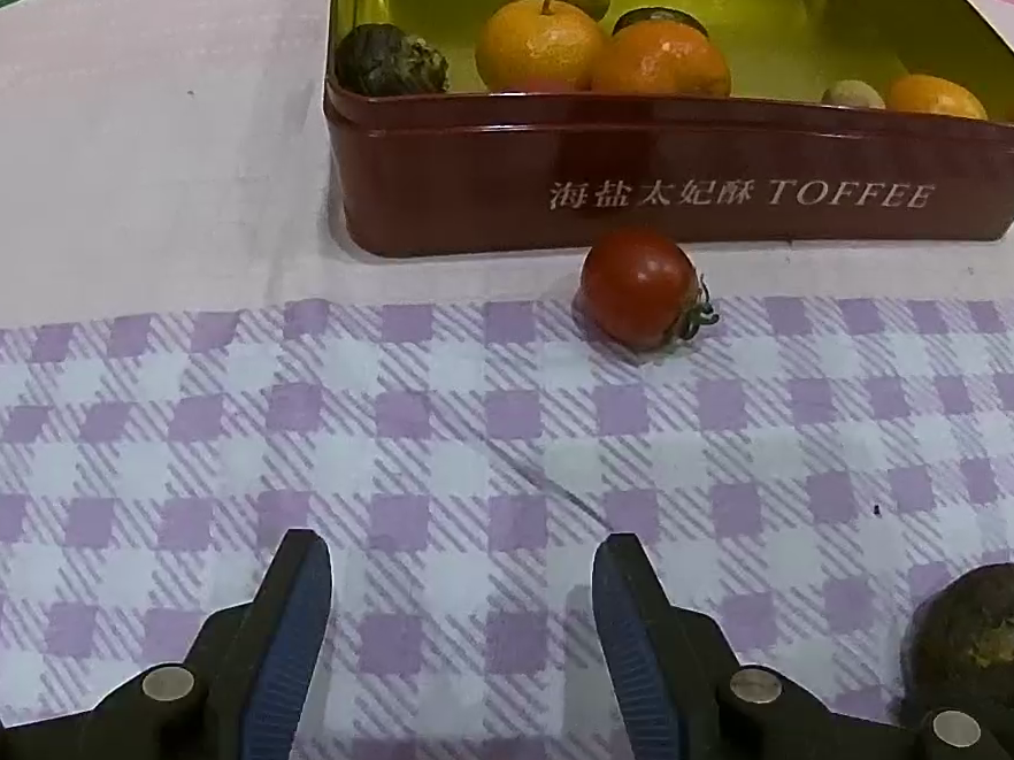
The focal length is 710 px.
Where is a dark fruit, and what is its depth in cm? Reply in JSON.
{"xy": [374, 61], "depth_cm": 18.1}
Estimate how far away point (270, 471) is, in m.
0.156
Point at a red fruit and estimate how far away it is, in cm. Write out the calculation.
Location: (642, 294)
Edges: (602, 236), (672, 340)
Size in the image = √((672 − 602)² + (340 − 236)²) = 125 px
Actual size ≈ 3.0 cm
Depth = focal length × actual size ÷ size in the image = 710 × 3.0 ÷ 125 = 17.0 cm
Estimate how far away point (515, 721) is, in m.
0.128
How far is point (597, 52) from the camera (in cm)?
19.7
